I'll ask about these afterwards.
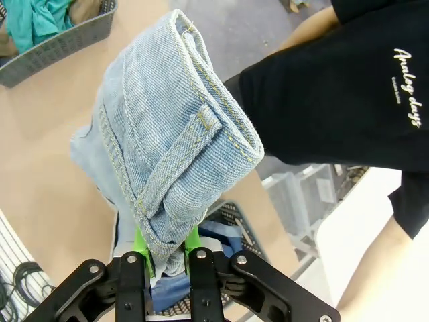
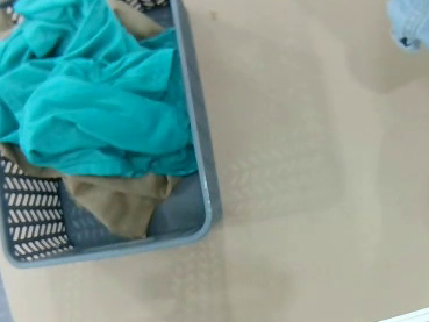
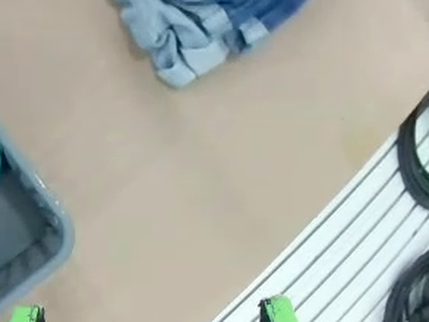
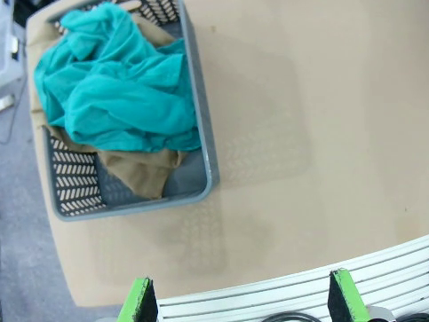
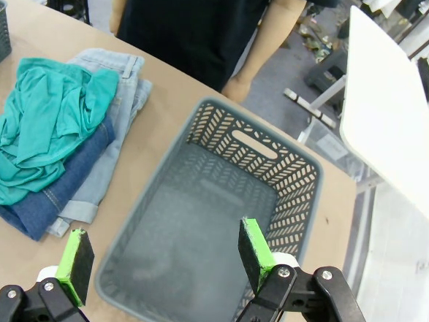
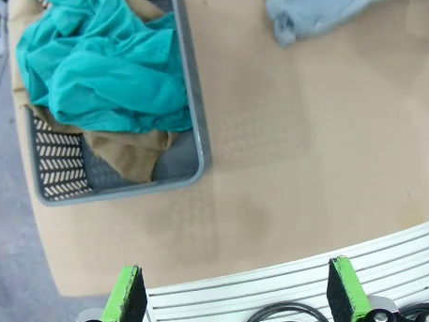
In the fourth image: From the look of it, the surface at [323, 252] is 460 mm from the camera.
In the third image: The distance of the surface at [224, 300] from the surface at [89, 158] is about 177 mm.
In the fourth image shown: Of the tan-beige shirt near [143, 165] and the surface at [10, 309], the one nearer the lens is the tan-beige shirt near [143, 165].
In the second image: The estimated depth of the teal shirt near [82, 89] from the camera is 340 mm.
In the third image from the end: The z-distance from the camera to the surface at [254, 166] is 482 mm.
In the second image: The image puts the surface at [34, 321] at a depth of 518 mm.
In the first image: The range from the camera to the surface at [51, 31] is 314 mm.
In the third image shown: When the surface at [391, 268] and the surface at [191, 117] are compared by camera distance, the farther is the surface at [391, 268].
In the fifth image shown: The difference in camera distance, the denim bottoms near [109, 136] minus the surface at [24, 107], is 81 mm.
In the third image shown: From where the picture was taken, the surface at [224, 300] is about 477 mm away.
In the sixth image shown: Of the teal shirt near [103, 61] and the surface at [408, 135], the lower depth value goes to the teal shirt near [103, 61].
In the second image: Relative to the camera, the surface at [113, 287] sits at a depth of 502 mm.
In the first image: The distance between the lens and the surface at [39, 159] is 431 mm.
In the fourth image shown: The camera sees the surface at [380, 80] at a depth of 452 mm.
